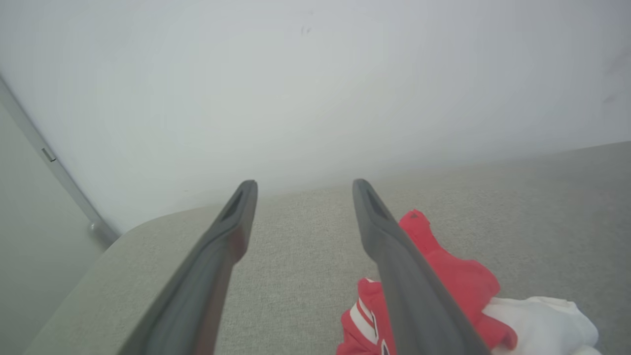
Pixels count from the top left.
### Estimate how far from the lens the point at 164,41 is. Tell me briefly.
Looks like 18.6 in.

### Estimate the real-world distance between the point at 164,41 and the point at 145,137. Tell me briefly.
I'd say 9.1 in.

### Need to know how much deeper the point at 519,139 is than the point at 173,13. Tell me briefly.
The gap is 6.5 in.

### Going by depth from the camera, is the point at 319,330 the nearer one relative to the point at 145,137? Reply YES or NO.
YES.

